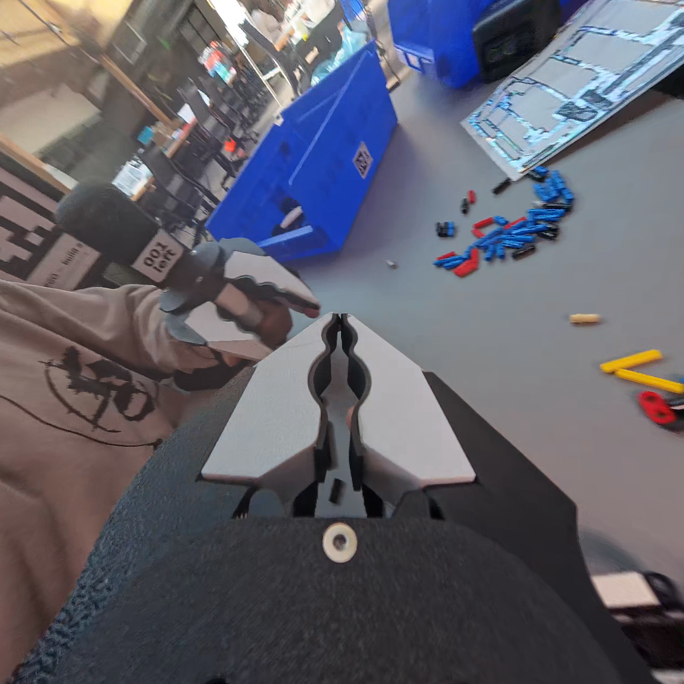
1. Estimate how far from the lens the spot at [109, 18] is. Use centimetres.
476.1 centimetres
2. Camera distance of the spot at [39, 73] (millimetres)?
4612 millimetres
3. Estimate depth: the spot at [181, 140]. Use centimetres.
360.1 centimetres
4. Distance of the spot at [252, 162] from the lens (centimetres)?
48.0 centimetres
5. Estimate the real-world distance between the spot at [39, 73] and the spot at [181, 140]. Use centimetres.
350.2 centimetres
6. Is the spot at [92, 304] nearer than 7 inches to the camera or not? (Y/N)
N
